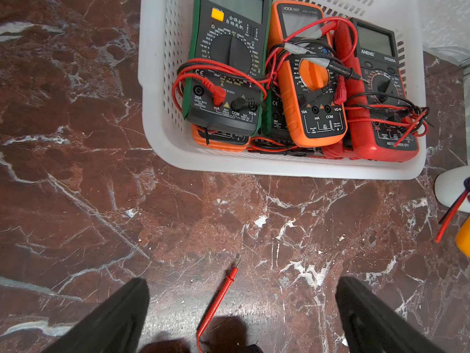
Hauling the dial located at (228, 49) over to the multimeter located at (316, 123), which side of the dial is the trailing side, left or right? left
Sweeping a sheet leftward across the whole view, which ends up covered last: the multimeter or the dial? the dial
